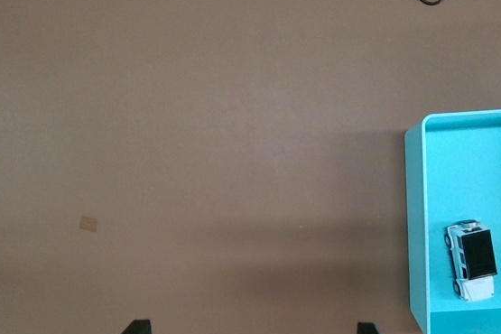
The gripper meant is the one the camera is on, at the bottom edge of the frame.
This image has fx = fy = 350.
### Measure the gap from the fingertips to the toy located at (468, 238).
about 442 mm

